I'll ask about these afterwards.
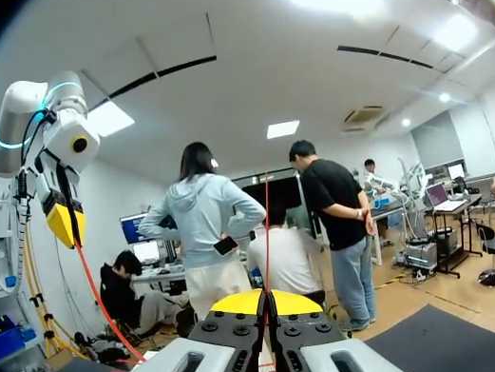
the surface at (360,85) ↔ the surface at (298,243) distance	2.46 m
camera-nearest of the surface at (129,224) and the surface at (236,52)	The surface at (236,52)
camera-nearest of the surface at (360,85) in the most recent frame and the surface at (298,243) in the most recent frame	The surface at (298,243) in the most recent frame
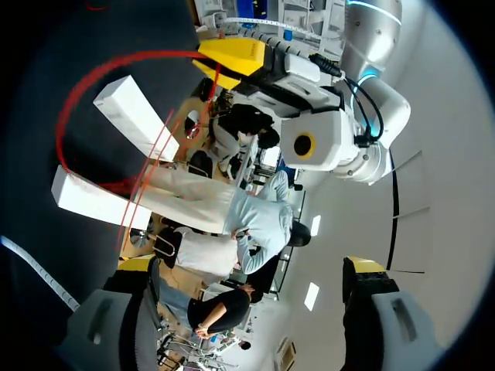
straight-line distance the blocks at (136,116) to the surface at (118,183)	0.22 m
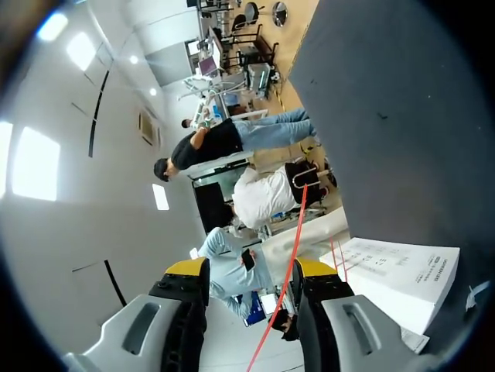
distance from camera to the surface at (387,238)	0.22 m
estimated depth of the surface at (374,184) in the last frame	0.24 m
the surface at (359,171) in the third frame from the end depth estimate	4.26 m
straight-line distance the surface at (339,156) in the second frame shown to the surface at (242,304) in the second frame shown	1.38 m
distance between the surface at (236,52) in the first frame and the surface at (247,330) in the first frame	2.04 m
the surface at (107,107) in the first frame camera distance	1.71 m
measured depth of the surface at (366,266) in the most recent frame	0.19 m
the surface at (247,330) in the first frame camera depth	0.06 m
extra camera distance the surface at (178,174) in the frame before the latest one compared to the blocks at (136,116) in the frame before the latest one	0.75 m
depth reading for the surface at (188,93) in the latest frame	2.21 m
